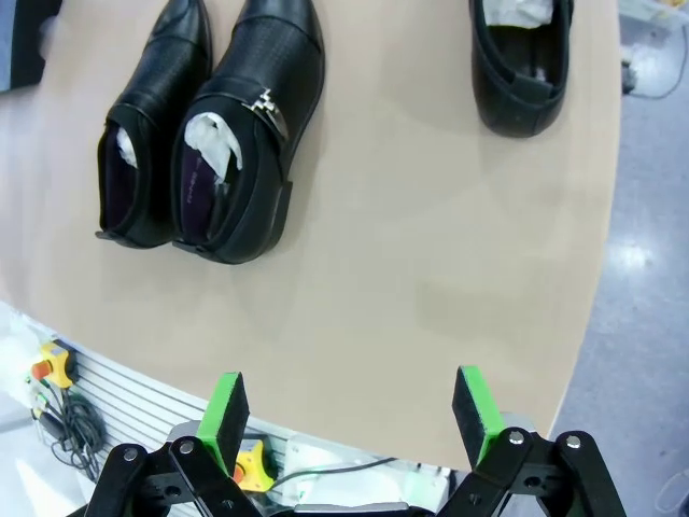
Input: So how much further back is the spot at pixel (x=101, y=208) than the spot at pixel (x=591, y=109), then? Measure in centimetres. Tell me briefly.
Output: 4.2 centimetres more distance.
Input: Determine the distance from the spot at pixel (x=587, y=109) to the spot at pixel (x=524, y=320). Measure in centimetres. Tell me briefly.
Output: Around 19.0 centimetres.
Input: For this image, determine the depth of the spot at pixel (x=524, y=320). Measure in centimetres. Tell me briefly.
Output: Roughly 30.8 centimetres from the viewpoint.
Input: Say how far the spot at pixel (x=101, y=208) is from the spot at pixel (x=179, y=172). Measure in centimetres. Tell me briefly.
Output: approx 10.1 centimetres
Input: Relative to the camera, is the spot at pixel (x=654, y=423) nearer than the spot at pixel (x=239, y=226)? (yes/no)
Output: no
Input: Depth estimate for the spot at pixel (x=179, y=172), please. Measure in centimetres. Tell me briefly.
Output: Close to 27.5 centimetres.
Input: Where along the depth axis is the spot at pixel (x=587, y=109), counting from the camera? Measure in centimetres. Tell me briefly.
Output: 26.4 centimetres or so.
